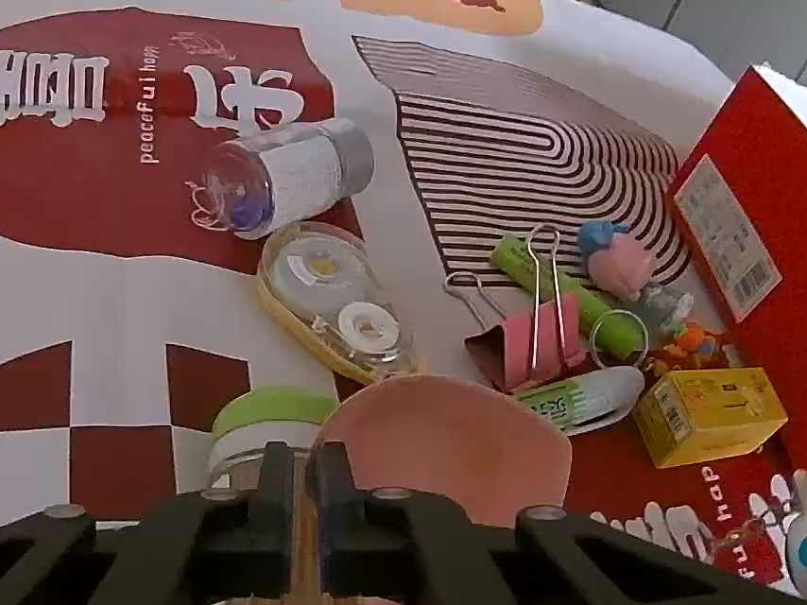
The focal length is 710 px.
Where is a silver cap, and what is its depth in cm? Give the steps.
Pixel: (354, 155)
Edges: (340, 117), (362, 189)
Span in pixels = sqrt((362 - 340)**2 + (189 - 117)**2) = 75 px
Physical span ~ 3.4 cm
Distance = focal length * physical span / span in pixels = 710 * 3.4 / 75 = 32.2 cm
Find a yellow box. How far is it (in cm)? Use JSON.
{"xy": [706, 416], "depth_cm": 25.6}
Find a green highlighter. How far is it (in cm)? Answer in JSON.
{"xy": [565, 287], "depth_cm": 31.2}
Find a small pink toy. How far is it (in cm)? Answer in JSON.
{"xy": [616, 260], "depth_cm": 32.1}
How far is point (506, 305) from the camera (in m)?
0.314
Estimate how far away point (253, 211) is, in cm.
28.0
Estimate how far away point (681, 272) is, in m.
0.372
